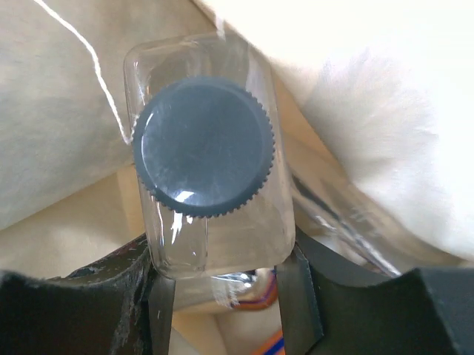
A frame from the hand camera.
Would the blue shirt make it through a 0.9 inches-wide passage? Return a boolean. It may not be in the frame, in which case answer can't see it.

can't see it

